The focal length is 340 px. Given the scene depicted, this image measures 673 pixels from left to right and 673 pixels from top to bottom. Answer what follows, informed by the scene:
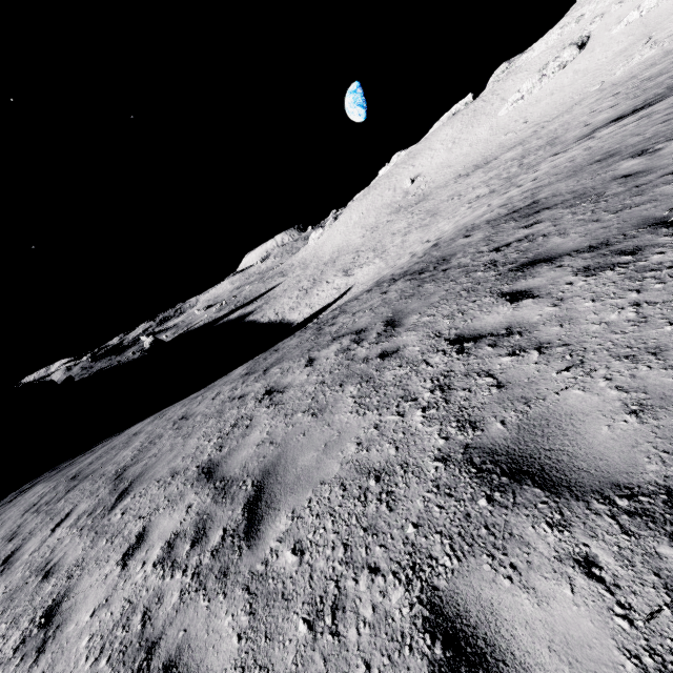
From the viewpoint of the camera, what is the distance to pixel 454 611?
68.5 inches

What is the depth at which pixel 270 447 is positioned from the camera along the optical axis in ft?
14.7

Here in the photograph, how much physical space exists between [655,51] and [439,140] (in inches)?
1527

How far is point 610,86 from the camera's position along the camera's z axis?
35.3 m

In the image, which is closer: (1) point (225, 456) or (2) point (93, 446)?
(1) point (225, 456)

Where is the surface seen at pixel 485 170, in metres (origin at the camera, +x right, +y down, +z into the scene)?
(18.20, -20.26, 41.16)

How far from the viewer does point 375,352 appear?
5.57 m

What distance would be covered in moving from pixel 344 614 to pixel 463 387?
2.18 metres

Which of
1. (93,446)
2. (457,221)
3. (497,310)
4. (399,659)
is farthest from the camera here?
(457,221)

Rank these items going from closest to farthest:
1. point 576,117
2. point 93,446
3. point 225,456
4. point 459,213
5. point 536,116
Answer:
point 225,456
point 93,446
point 459,213
point 576,117
point 536,116

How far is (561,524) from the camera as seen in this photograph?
71.9 inches

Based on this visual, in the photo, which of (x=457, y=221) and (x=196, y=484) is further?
(x=457, y=221)

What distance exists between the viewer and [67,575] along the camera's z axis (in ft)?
14.5

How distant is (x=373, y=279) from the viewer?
3100 centimetres

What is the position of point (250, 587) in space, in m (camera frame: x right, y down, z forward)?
(-0.66, 1.93, 2.59)

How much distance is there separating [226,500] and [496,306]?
13.8 ft

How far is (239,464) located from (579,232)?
629cm

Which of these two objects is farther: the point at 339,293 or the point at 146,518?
the point at 339,293

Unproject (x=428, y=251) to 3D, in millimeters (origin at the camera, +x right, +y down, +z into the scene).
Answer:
(3798, -3494, 13891)

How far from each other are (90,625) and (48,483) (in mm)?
11739

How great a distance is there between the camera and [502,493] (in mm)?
2164

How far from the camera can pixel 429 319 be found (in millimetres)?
5574

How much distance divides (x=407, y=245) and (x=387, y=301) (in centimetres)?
2871
